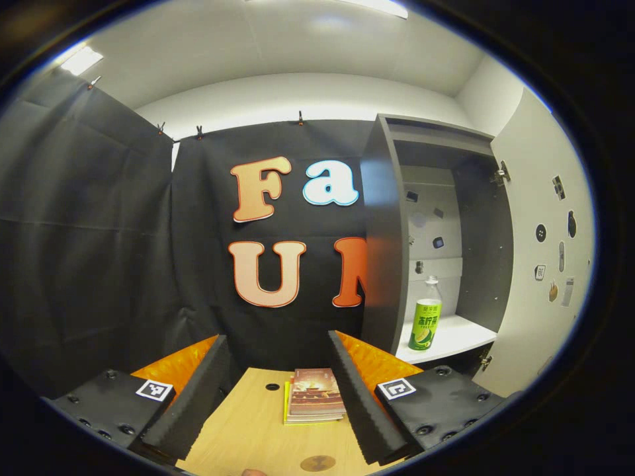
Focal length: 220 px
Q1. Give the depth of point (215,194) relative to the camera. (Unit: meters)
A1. 0.852 meters

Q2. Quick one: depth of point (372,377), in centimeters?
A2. 8.4 centimeters

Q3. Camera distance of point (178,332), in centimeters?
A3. 64.5 centimeters

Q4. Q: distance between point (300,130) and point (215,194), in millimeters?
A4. 541 millimeters

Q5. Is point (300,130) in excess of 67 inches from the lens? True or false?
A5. false

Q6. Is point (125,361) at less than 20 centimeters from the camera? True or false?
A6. false

